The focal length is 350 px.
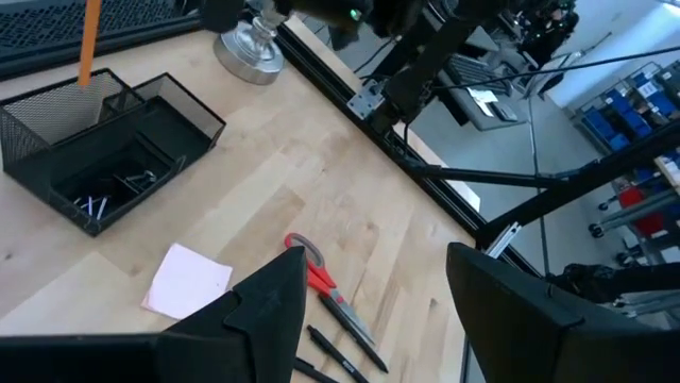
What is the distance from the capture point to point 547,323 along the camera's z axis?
6.1 centimetres

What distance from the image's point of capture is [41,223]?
0.328 metres

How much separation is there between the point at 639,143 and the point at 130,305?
0.809m

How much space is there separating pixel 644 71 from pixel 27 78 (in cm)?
646.8

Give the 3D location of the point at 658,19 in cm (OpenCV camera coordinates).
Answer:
(389.4, -216.1, 421.8)

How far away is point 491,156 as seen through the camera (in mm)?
3388

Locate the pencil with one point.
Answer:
(89, 43)

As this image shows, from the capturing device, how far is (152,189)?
38.5cm

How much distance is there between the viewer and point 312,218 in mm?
545

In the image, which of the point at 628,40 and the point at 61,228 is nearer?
the point at 61,228

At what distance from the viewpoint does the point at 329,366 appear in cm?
43.0

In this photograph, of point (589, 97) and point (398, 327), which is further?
point (589, 97)

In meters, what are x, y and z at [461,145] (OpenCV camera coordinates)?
(1.077, -0.451, 3.110)

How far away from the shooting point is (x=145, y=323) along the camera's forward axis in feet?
1.105

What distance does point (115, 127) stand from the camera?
1.138 feet

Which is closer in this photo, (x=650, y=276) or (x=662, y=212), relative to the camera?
(x=650, y=276)

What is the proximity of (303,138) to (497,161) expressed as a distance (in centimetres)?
326.9

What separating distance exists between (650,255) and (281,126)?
478.5 cm
